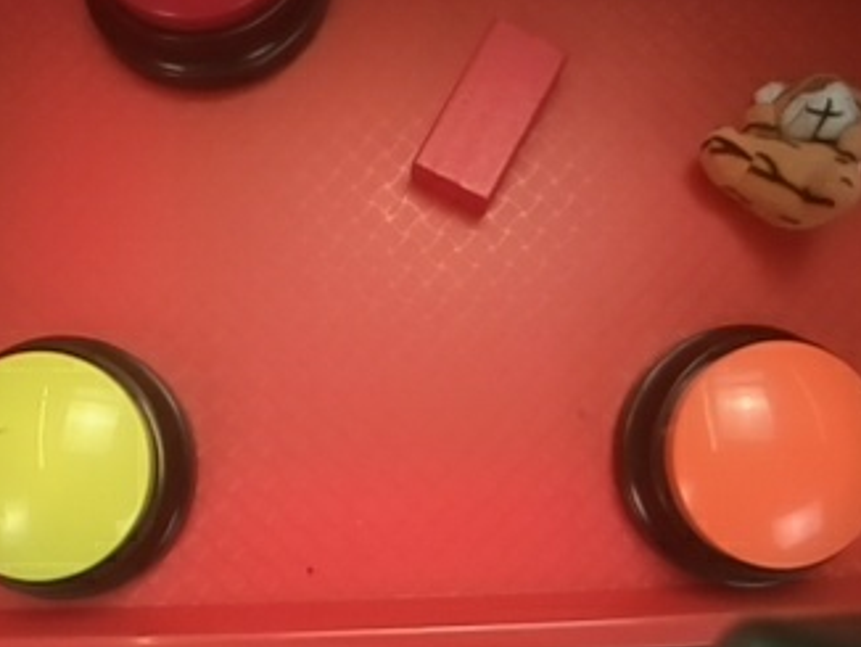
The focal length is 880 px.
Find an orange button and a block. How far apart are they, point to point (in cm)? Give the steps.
Orange button: at (780, 455), depth: about 25.6 cm
Block: at (489, 117), depth: about 28.1 cm
Offset across the image: about 13.7 cm
Depth offset = 28.1 - 25.6 = 2.5 cm
Straight-line distance = sqrt(offset across the image^2 + depth offset^2) = sqrt(13.7^2 + 2.5^2) = 13.9 cm
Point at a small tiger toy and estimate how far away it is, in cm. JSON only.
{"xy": [796, 154], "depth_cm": 27.0}
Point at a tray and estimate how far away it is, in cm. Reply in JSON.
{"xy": [363, 569], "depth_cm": 28.6}
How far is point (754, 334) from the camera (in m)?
0.277
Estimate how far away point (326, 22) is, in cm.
29.8
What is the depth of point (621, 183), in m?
0.294
